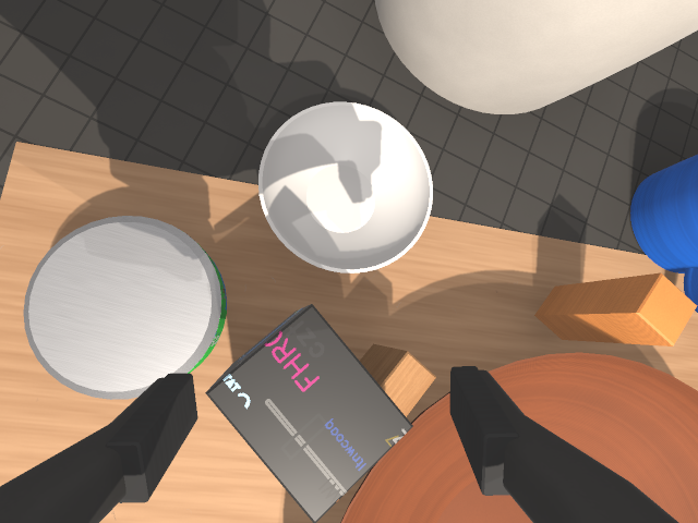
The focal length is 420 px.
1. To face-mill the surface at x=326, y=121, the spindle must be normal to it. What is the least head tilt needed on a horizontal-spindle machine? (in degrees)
39
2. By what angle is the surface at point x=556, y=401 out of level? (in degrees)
36
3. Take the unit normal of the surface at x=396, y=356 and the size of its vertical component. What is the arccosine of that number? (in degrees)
89
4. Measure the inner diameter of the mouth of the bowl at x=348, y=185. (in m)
0.091
